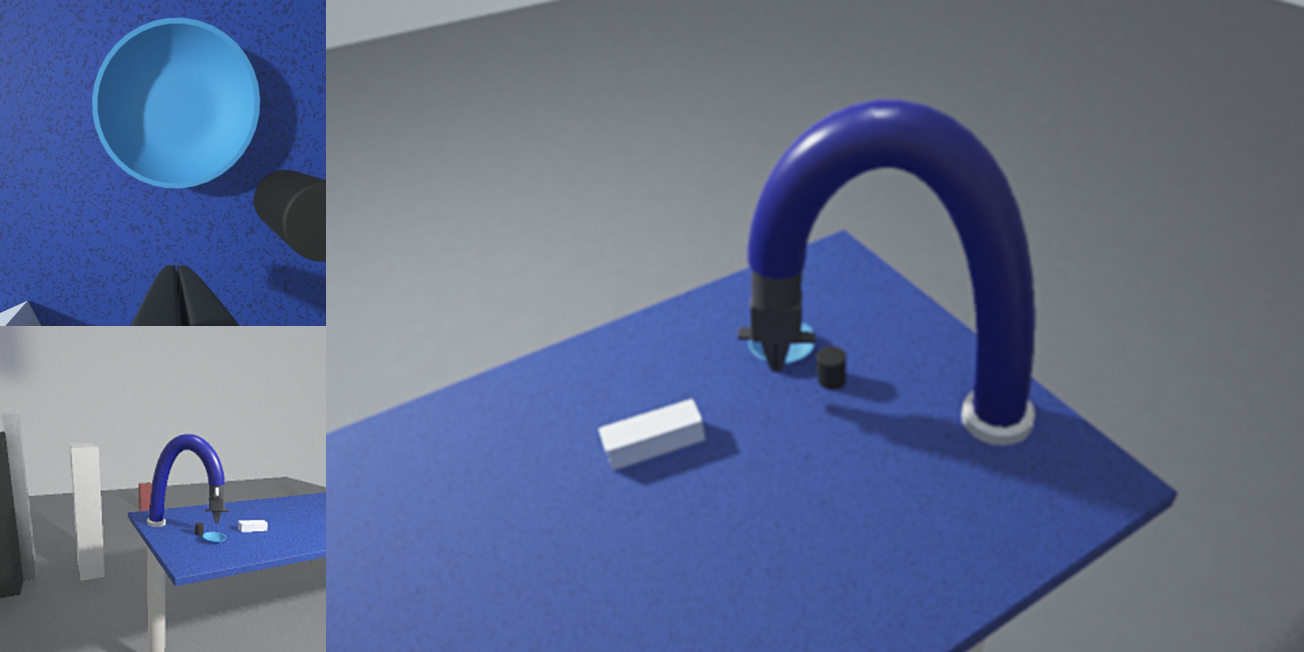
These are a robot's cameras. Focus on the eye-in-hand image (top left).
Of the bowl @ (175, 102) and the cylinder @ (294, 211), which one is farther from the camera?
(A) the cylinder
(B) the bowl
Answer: (B)
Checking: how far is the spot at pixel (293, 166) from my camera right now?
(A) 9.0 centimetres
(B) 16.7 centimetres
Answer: (B)
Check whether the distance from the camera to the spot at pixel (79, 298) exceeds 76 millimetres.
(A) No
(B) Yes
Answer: (B)
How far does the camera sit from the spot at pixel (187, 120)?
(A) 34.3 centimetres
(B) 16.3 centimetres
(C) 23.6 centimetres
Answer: (B)
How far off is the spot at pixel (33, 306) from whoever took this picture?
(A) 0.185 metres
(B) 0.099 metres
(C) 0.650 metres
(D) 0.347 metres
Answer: (A)
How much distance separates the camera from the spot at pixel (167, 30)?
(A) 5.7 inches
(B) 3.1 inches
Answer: (A)
